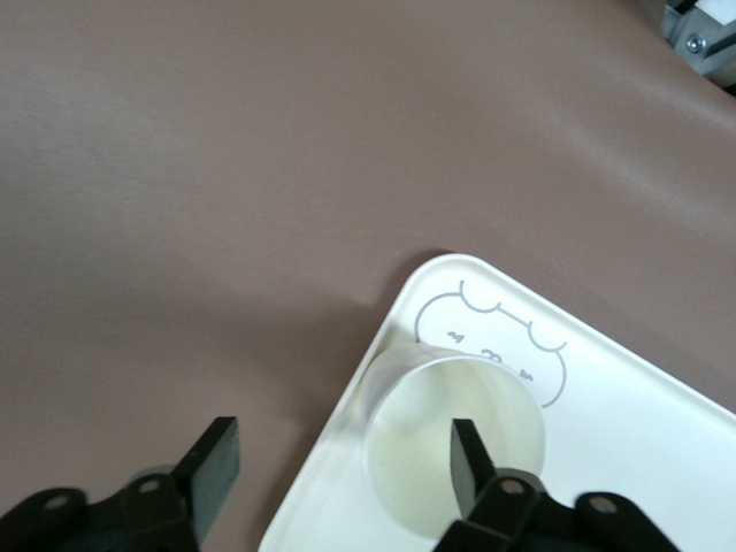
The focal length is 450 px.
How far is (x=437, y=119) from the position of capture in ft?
0.827

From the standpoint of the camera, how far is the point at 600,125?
0.878ft

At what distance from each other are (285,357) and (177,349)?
57mm

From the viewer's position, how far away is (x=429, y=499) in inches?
8.06

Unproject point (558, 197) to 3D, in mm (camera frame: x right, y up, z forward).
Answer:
(111, 50, 265)

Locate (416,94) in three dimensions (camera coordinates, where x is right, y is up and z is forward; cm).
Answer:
(2.5, 10.5, 25.0)

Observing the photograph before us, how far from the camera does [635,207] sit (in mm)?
273

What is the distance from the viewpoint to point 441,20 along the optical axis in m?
0.250

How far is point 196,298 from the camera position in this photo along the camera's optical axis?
0.774 ft

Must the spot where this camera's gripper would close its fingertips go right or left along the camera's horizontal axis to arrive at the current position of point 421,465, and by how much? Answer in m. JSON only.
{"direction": "right", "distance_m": 0.037}

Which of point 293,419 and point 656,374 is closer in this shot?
point 293,419

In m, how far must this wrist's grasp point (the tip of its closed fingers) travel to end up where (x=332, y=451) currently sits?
0.083

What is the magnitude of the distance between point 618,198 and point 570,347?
0.096 meters

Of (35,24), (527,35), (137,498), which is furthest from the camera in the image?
(527,35)

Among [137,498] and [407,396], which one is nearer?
[137,498]

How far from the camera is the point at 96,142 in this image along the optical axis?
0.225 m

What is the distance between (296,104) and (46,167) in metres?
0.130

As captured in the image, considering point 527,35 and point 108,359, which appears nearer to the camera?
point 108,359

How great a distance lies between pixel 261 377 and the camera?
24.3 centimetres

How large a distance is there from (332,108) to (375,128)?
2.5 centimetres

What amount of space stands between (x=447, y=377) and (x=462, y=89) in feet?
0.536

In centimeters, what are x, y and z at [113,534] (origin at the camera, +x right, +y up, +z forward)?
(-5.9, -5.8, 10.2)

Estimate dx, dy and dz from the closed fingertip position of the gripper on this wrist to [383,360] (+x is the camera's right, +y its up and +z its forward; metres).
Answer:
(0.017, 0.020, 0.073)

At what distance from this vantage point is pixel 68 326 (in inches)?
8.93

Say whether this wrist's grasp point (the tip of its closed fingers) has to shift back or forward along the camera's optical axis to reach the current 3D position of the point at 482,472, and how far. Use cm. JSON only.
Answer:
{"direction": "back", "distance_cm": 4.5}

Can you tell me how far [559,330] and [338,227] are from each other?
14.3cm

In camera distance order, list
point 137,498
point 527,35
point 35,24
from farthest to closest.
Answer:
1. point 527,35
2. point 35,24
3. point 137,498
